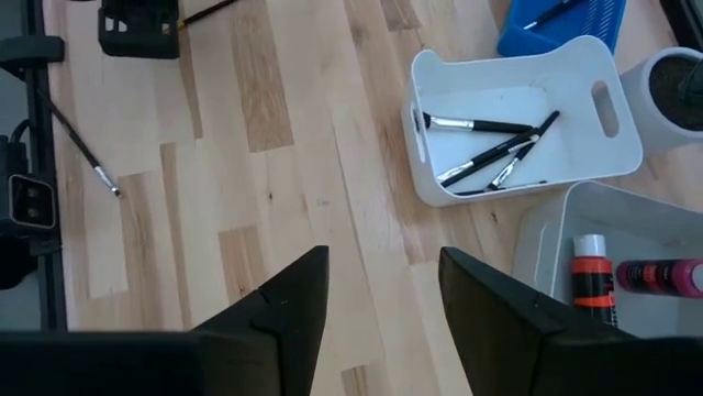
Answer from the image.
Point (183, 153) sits 14.2 inches from the camera.
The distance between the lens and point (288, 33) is 15.7 inches.
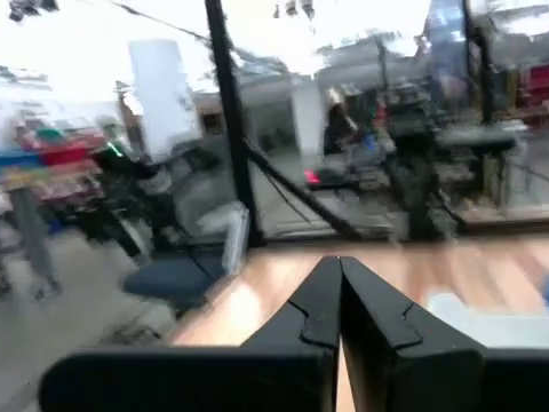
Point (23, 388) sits 81.0 inches from the camera.
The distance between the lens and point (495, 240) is 26.7 inches.
